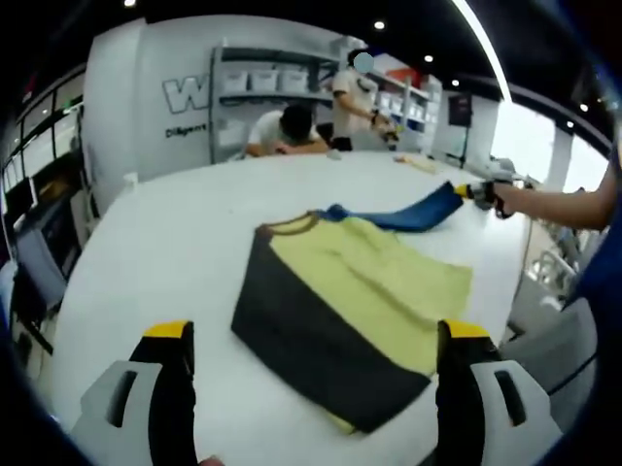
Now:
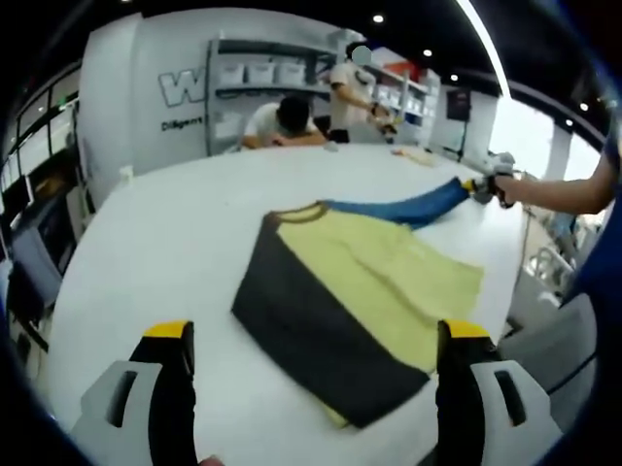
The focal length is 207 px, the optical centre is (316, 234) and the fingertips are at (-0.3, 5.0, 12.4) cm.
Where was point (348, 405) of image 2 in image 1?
[352, 411]
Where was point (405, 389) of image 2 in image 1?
[406, 392]
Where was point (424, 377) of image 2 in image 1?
[424, 380]
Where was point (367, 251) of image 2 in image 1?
[360, 260]
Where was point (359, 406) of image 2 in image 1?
[361, 411]
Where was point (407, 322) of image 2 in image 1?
[404, 328]
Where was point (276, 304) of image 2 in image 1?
[276, 315]
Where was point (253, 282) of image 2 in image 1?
[250, 295]
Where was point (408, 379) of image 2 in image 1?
[408, 381]
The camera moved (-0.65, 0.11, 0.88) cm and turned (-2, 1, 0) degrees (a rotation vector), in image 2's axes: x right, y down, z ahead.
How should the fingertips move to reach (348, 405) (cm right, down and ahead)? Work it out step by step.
Match in image 1: (352, 411)
Lens distortion: too large to triangulate
Estimated depth: about 15.0 cm
Right of the camera: about 3.2 cm
Down from the camera: about 16.9 cm
From the fingertips = (right, down, depth) - fingertips = (3.2, 16.9, 15.0) - (-0.3, 5.0, 12.4) = (3.5, 11.9, 2.6) cm
Between the fingers? no
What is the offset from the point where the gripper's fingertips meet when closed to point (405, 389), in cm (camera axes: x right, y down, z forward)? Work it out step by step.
Match in image 1: (406, 392)
Lens distortion: too large to triangulate
Estimated depth: about 16.1 cm
Right of the camera: about 9.7 cm
Down from the camera: about 16.9 cm
From the fingertips = (right, down, depth) - fingertips = (9.7, 16.9, 16.1) - (-0.3, 5.0, 12.4) = (10.0, 11.9, 3.7) cm
Between the fingers? no
